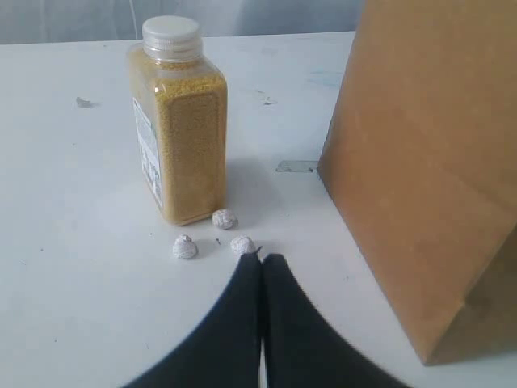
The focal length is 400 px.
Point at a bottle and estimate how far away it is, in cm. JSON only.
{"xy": [179, 120], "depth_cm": 27.2}
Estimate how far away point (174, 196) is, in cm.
31.1
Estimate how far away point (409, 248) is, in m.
0.260
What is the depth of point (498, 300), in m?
0.219
